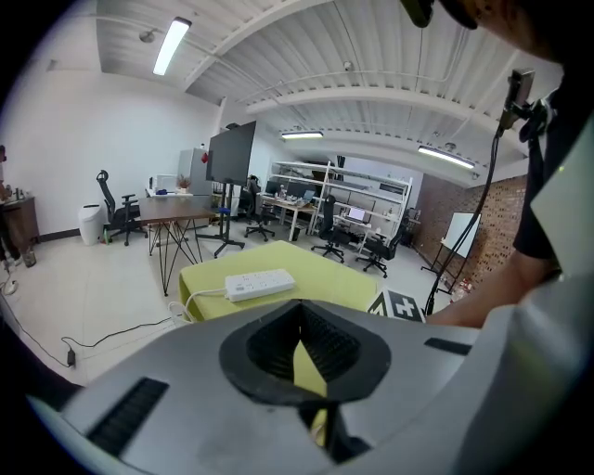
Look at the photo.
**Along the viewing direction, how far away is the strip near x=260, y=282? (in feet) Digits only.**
1.4

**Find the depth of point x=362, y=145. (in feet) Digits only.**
10.2

